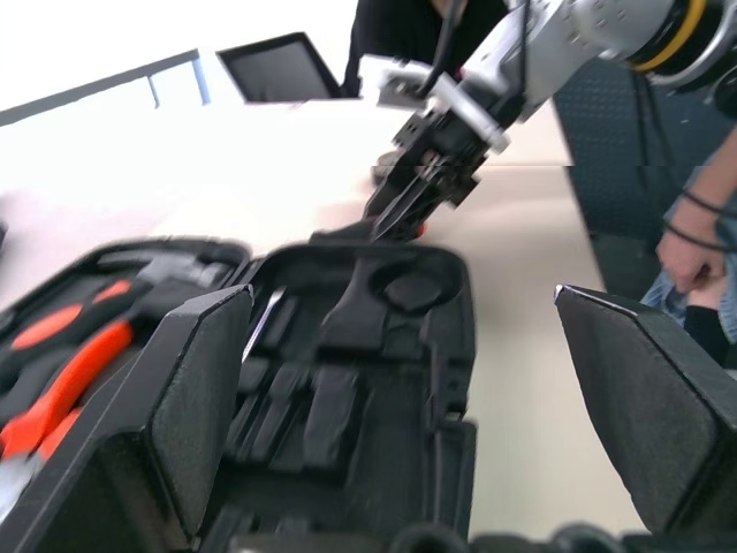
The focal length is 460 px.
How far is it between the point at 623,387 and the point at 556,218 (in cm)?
32.6

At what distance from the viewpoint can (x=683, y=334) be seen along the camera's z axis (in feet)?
0.236

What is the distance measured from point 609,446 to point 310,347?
0.620ft

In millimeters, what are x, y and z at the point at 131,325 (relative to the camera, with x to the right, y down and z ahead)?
(-145, 28, 277)

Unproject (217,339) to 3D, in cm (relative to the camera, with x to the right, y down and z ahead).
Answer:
(-2.7, 1.1, 8.1)

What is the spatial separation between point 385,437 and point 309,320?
9.1 cm

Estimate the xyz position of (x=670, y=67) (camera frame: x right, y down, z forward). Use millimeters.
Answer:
(204, -144, 306)

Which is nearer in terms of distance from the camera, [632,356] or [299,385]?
[632,356]

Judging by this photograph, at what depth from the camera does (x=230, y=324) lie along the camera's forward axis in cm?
8.9

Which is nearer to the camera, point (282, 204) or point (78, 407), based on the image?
point (78, 407)

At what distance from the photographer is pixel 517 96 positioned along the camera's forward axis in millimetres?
301

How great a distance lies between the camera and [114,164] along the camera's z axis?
63.2 cm

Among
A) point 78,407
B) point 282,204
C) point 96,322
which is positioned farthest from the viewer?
point 282,204

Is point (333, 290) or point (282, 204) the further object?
point (282, 204)

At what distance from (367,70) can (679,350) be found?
11.13 inches

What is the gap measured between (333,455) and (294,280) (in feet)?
0.478

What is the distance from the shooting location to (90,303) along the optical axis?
0.291 metres

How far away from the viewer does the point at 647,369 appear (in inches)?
2.78

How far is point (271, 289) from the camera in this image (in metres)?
0.303

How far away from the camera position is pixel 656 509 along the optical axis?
0.068 meters

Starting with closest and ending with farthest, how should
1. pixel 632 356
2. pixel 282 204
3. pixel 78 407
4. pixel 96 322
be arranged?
pixel 632 356 → pixel 78 407 → pixel 96 322 → pixel 282 204

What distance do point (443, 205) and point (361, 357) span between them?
20.9 cm

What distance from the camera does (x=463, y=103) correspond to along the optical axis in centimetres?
30.0
